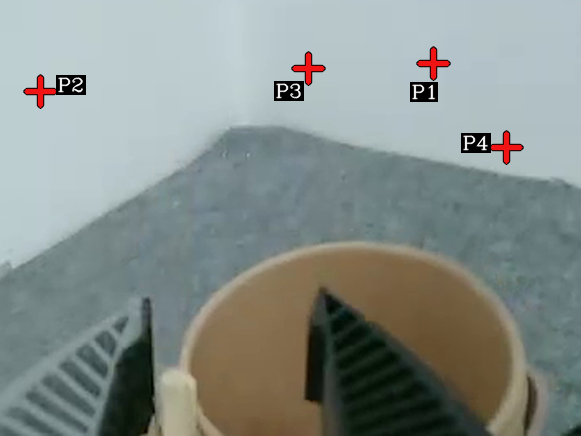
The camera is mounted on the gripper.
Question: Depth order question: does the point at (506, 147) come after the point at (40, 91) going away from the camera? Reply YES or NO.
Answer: YES

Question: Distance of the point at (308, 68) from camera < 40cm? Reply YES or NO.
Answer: NO

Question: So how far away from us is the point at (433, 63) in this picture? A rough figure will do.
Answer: 65cm

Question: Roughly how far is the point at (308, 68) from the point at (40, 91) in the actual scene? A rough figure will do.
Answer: 27cm

